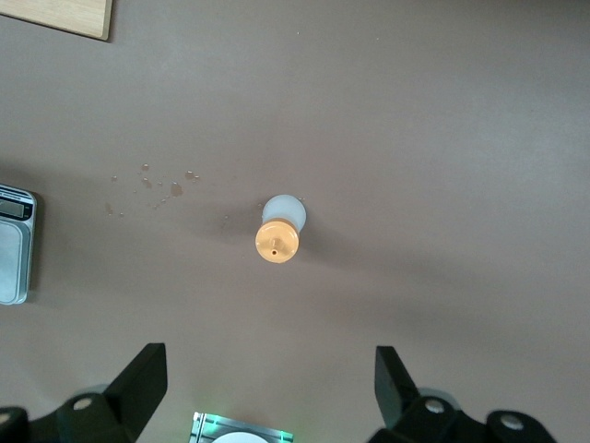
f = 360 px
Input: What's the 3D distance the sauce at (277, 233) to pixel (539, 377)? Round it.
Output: 23 in
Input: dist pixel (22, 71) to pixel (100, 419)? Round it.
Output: 26 in
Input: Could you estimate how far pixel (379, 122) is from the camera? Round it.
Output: 22 in
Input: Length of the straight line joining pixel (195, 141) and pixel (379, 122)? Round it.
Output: 11 in
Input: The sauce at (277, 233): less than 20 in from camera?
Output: yes
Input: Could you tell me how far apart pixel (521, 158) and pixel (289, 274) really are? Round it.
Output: 17 in
